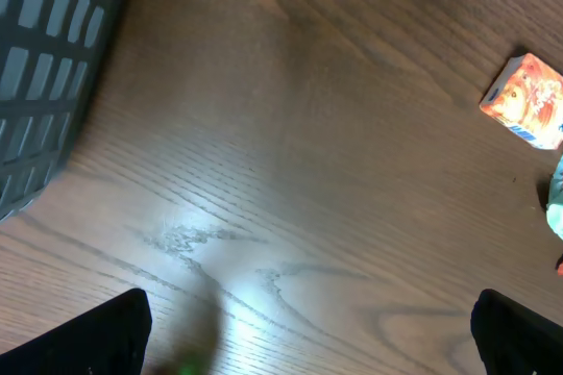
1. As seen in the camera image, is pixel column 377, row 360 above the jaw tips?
no
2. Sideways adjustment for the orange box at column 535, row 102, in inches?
right by 7.5 in
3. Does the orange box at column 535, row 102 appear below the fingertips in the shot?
no
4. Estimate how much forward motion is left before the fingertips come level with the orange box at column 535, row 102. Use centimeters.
21.6 cm
